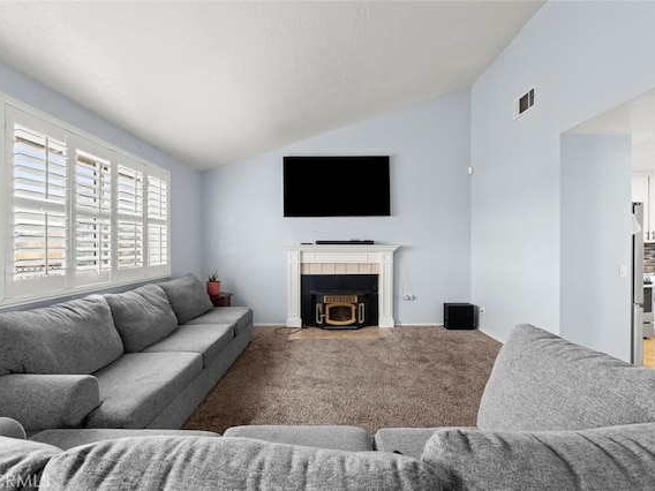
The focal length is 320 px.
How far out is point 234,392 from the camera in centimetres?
260

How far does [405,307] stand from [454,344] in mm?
1033

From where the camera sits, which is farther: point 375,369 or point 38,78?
point 375,369

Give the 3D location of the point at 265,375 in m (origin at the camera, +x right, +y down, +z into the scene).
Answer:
(-0.56, 1.20, 2.96)

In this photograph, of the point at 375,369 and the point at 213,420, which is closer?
the point at 213,420

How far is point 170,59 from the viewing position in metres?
2.29

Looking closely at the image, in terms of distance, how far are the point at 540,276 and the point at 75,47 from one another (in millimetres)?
4139

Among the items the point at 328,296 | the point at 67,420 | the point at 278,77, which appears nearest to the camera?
the point at 67,420

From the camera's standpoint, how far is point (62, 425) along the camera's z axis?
4.70 ft

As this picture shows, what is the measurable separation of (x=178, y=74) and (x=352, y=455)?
2800 mm

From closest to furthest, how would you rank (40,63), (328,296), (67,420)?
(67,420)
(40,63)
(328,296)

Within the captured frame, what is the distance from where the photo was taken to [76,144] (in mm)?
2557

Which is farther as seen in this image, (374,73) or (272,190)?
(272,190)

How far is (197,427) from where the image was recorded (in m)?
2.12

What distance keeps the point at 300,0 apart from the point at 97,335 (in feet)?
8.60

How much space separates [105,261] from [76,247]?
0.38 metres

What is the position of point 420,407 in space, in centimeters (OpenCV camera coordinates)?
(69, 120, 234)

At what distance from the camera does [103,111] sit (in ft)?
9.11

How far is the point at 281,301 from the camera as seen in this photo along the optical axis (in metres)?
4.86

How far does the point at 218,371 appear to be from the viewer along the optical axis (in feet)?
9.10

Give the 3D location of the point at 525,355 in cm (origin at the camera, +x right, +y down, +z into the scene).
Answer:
(73, 41, 115)

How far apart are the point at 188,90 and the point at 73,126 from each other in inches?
35.7

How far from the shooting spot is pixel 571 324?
2.83 m
